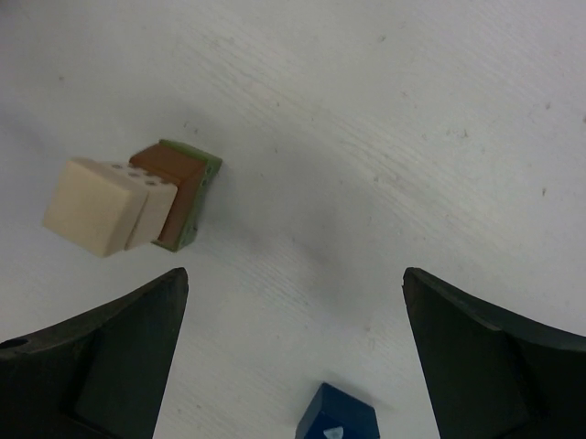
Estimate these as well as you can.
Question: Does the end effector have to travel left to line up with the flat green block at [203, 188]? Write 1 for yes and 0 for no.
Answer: 1

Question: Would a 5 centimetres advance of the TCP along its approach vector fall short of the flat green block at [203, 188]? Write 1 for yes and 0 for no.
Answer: 1

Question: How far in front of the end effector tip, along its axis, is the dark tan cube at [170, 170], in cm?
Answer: Approx. 5.4 centimetres.

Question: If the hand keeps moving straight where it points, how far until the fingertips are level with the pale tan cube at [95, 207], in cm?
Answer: I'd say 1.1 centimetres.

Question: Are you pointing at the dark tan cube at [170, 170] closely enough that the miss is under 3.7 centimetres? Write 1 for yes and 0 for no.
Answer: 0

